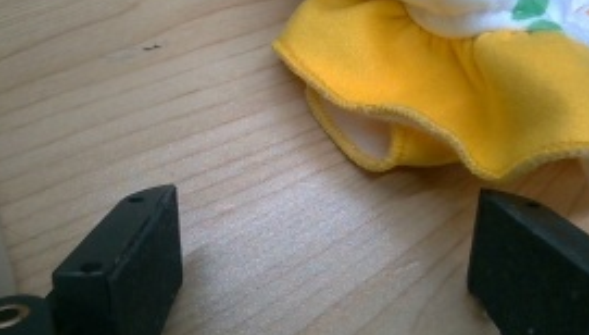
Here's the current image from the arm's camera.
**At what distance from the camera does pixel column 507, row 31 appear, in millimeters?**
around 103 millimeters

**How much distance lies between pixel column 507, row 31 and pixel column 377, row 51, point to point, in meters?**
around 0.029 meters

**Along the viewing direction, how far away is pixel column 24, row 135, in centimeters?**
around 12.3 centimeters

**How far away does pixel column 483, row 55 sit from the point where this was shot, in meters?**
around 0.101 meters

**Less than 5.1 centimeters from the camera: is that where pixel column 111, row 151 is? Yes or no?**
no

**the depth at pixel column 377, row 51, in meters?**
around 0.116 meters

